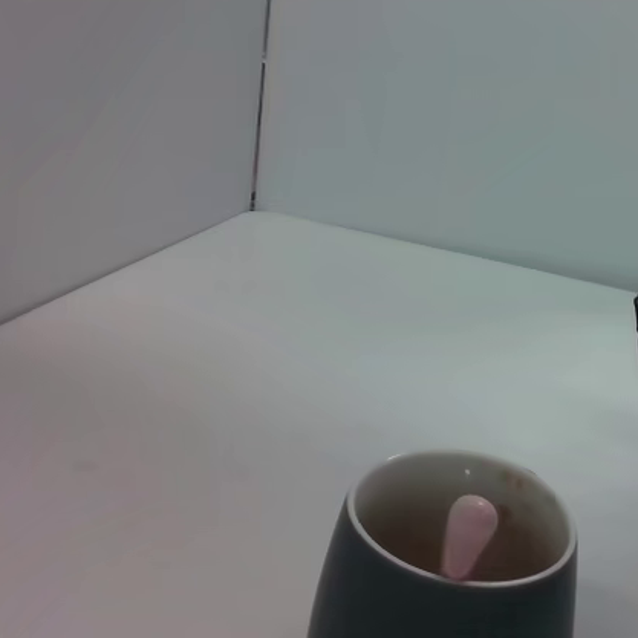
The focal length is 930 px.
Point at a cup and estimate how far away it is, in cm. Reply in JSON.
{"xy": [445, 574], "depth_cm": 28.2}
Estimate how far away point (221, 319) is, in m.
0.66
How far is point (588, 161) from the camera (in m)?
0.83
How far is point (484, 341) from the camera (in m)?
0.69
